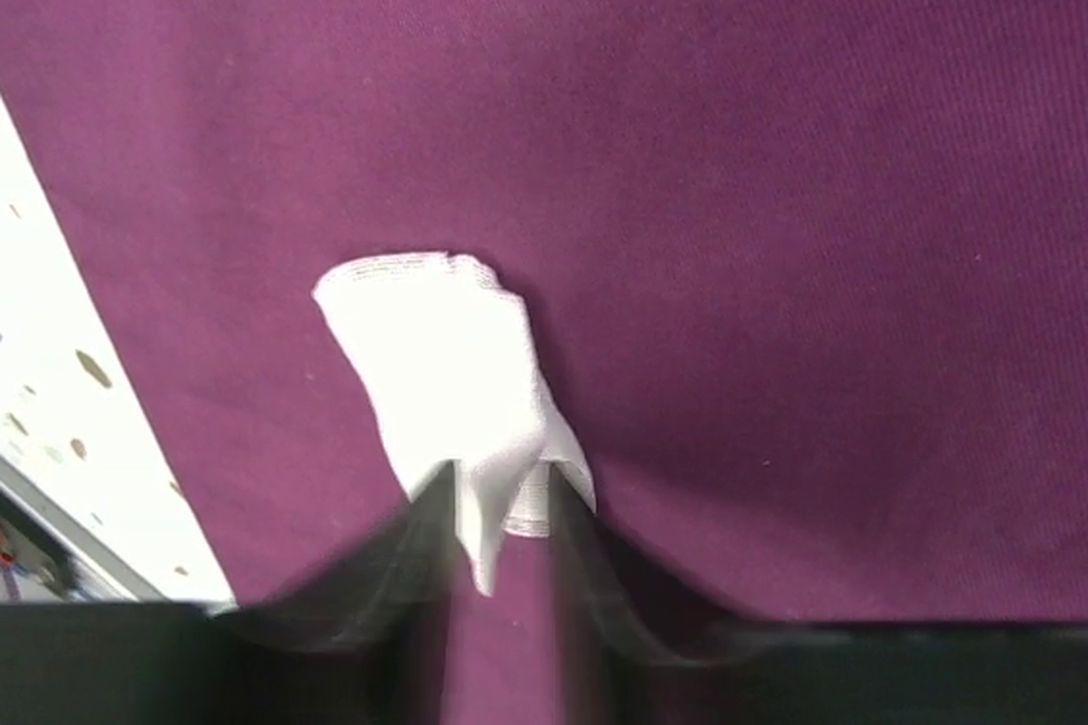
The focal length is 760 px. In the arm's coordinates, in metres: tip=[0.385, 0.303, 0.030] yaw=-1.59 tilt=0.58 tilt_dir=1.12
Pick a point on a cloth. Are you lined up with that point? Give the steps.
Cloth: at (438, 344)
Where the gripper would land: (510, 466)
Error right in the picture ≈ -0.019 m
Error up in the picture ≈ 0.020 m
Picture right, in the arm's axes = (cos(yaw), sin(yaw)) = (cos(-1.59), sin(-1.59)) = (-0.019, -1.000)
Picture up, in the arm's axes = (-sin(yaw), cos(yaw)) = (1.000, -0.019)
Move = error right × picture right + error up × picture up = -0.019 × (-0.019, -1.000) + 0.020 × (1.000, -0.019) = (0.020, 0.019) m
Goal = tip + move = (0.385, 0.303) + (0.020, 0.019) = (0.405, 0.322) m
Length of the move = √(0.020² + 0.019²) = 0.028 m
Lined up (within 0.02 m)? 0.028 ≥ 0.02, so no
